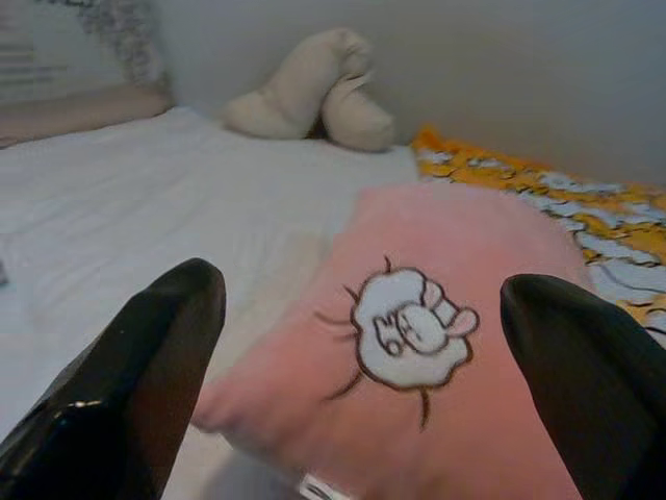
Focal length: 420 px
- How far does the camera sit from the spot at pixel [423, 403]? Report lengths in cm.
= 21.4
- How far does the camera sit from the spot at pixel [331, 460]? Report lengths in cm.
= 21.0
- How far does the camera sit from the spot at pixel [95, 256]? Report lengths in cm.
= 48.8
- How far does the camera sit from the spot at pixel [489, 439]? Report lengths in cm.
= 20.5
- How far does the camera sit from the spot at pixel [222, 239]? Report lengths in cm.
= 57.2
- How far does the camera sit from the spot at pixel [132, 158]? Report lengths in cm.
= 83.5
